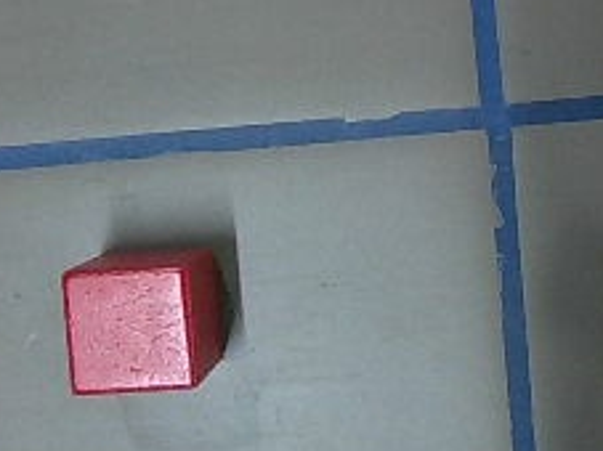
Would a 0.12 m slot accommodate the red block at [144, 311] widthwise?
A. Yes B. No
A
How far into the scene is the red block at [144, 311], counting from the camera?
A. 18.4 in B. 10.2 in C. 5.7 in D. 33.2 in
A
